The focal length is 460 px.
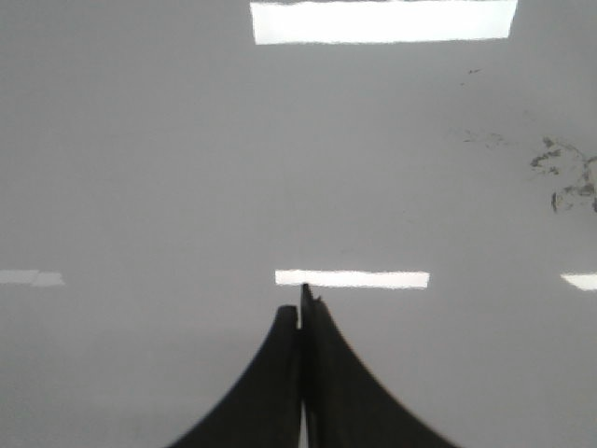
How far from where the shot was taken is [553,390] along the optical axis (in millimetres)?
318

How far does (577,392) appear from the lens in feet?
1.040

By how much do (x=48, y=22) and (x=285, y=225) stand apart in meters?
0.263

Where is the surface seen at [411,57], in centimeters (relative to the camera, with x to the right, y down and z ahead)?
(9.3, -12.4, 36.9)

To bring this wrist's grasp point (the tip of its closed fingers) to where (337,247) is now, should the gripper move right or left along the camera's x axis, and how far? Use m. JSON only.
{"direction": "right", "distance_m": 0.028}

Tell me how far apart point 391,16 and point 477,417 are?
12.14 inches

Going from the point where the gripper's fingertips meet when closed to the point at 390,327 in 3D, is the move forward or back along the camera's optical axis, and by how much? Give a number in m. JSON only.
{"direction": "forward", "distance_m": 0.214}

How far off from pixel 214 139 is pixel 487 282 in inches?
9.11

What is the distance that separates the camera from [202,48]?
37.7 cm

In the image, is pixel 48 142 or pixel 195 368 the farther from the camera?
pixel 48 142

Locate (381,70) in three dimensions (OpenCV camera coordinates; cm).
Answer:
(6.9, -11.4, 36.8)

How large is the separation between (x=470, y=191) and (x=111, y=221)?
10.75 inches

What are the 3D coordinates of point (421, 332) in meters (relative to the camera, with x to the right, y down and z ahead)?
(0.089, 0.085, 0.328)

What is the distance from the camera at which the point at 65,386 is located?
333 mm

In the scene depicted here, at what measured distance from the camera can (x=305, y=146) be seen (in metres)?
0.358

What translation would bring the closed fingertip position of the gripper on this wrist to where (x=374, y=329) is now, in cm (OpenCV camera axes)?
(5.4, 5.2, 21.4)

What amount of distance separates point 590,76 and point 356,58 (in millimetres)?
182

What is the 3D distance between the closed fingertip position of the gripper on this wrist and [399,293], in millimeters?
231

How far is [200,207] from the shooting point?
0.352m

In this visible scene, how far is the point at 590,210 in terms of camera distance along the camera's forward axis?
1.119ft

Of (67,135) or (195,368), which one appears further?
(67,135)

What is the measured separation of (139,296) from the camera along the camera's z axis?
341 millimetres

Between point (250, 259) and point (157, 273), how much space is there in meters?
0.070

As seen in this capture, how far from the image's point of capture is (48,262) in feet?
1.146
